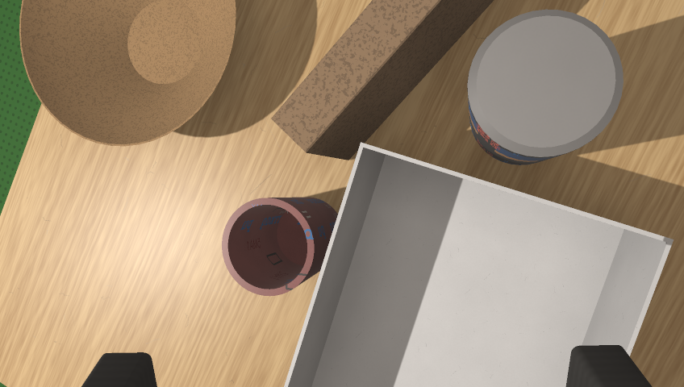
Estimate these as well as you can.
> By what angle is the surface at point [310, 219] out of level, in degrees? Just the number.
89
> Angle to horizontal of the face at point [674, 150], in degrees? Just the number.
0
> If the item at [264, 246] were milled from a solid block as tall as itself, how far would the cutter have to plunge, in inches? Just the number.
3.1
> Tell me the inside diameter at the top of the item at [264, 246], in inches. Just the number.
2.0
